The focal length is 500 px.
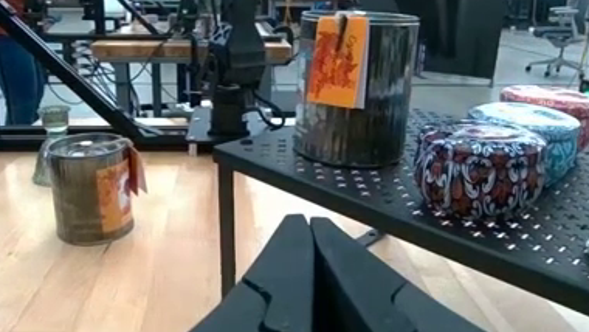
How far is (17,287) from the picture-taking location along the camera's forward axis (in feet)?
1.355

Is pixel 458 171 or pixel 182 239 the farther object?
pixel 182 239

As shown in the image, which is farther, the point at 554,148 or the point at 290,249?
the point at 554,148

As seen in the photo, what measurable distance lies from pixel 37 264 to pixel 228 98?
365 millimetres

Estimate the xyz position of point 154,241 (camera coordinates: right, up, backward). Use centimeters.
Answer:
(-14.0, -7.5, -49.5)

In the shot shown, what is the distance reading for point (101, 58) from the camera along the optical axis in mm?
1176

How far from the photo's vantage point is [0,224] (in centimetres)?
51.6

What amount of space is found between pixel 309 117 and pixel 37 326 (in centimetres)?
25.7

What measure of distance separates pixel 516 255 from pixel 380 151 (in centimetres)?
11.9

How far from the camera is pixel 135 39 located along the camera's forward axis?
1223mm

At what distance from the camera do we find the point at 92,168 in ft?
1.539

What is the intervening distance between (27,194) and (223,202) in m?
0.344

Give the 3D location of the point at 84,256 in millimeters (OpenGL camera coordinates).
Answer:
(-197, -85, -461)

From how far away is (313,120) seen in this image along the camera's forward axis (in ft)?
1.100

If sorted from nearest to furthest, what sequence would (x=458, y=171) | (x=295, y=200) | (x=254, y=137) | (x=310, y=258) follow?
(x=310, y=258)
(x=458, y=171)
(x=254, y=137)
(x=295, y=200)

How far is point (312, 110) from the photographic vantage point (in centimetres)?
33.5

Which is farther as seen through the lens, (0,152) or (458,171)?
(0,152)

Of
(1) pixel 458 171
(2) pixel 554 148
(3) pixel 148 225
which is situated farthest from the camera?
(3) pixel 148 225

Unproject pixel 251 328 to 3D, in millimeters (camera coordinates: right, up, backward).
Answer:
(-5, -20, -61)

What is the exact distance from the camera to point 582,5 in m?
3.807

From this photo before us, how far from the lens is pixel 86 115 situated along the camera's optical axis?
0.794 meters

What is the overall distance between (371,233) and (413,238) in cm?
26.5

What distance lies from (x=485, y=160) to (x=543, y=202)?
58 mm
